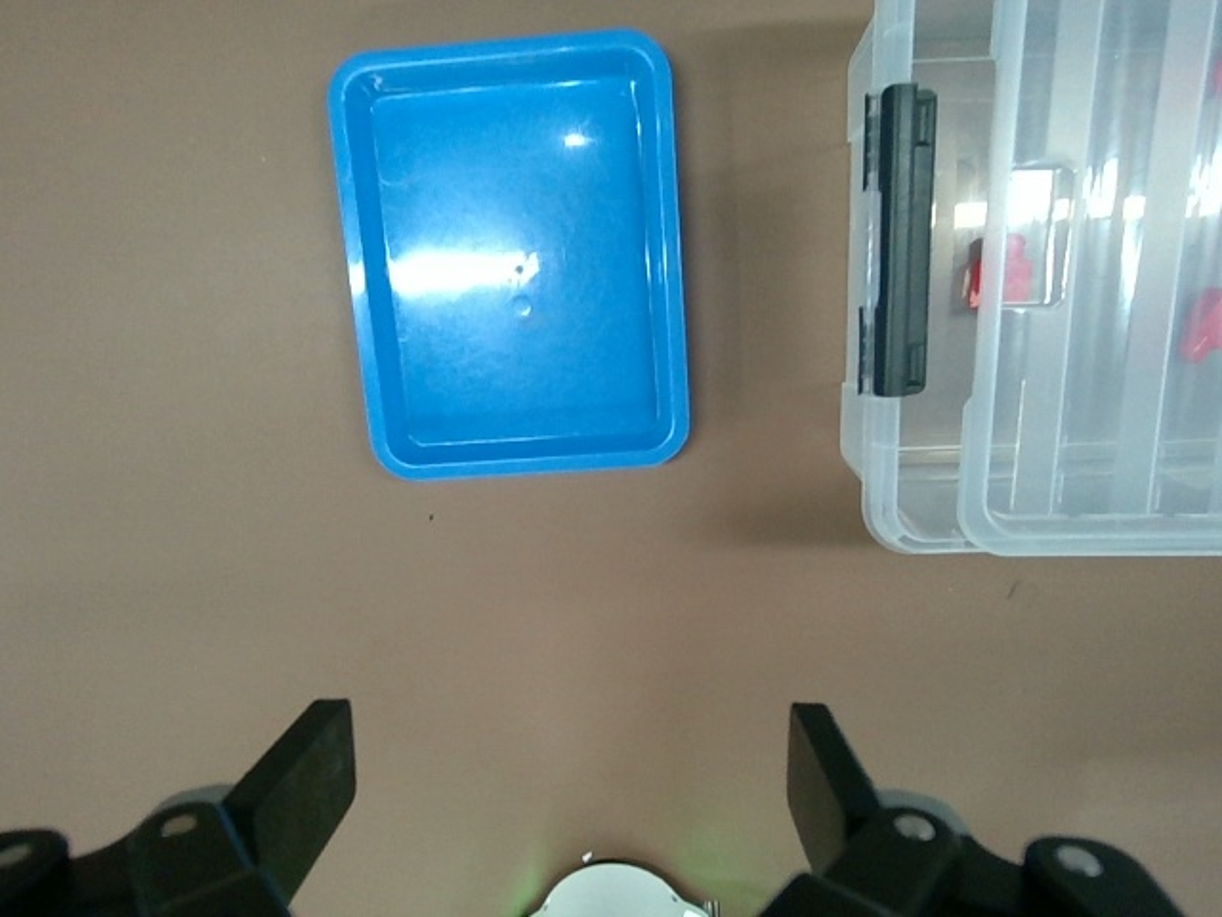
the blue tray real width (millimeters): 262
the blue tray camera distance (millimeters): 596
